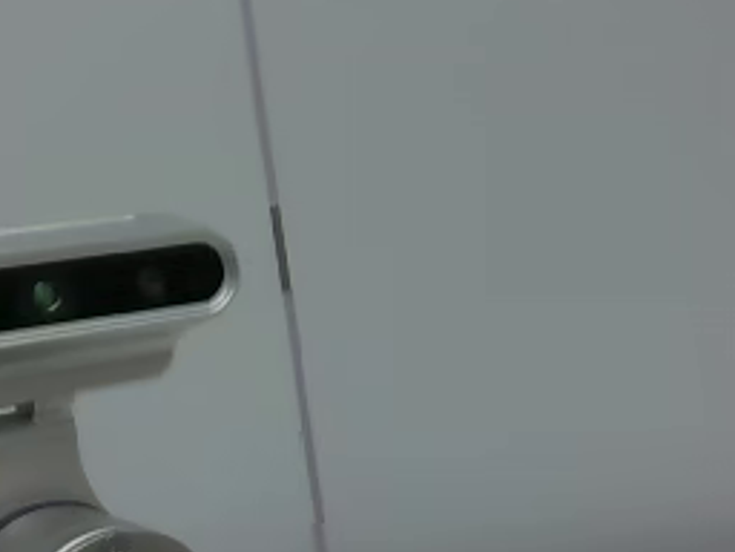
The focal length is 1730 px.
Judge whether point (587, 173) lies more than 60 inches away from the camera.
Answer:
no
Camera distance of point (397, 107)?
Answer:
~34.3 inches
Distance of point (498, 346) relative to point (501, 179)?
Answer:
~3.4 inches
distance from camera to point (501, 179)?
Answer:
~34.9 inches
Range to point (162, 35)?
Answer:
~33.2 inches
